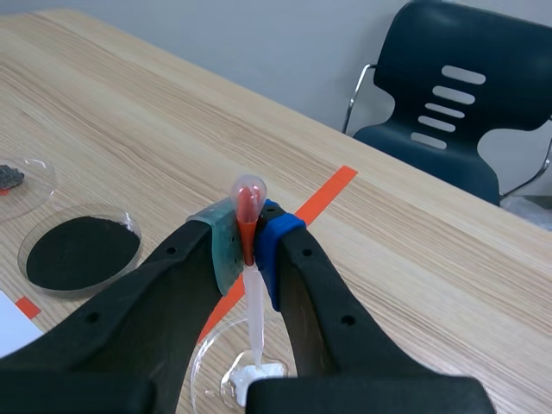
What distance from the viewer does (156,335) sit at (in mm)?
75

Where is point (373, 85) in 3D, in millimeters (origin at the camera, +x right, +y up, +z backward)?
(286, 373, -1050)

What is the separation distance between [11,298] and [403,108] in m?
1.00

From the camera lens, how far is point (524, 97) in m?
0.82

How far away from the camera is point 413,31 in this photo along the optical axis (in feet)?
2.78

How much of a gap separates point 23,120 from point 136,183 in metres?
0.18

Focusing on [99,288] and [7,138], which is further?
[7,138]

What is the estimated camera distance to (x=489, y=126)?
93.1cm

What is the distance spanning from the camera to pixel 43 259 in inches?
10.48

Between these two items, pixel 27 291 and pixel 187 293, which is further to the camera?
pixel 27 291

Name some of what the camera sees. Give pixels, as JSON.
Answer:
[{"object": "clear plastic dropper", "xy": [256, 310]}]

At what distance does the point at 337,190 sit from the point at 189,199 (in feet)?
0.53

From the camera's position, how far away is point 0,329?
227 mm

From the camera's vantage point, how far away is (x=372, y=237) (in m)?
0.34

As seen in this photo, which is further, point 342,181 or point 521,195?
point 521,195

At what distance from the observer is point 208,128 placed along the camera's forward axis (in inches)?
16.93

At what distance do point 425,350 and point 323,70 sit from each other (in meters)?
0.95

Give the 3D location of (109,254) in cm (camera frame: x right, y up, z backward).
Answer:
(-14.2, -4.1, -27.7)
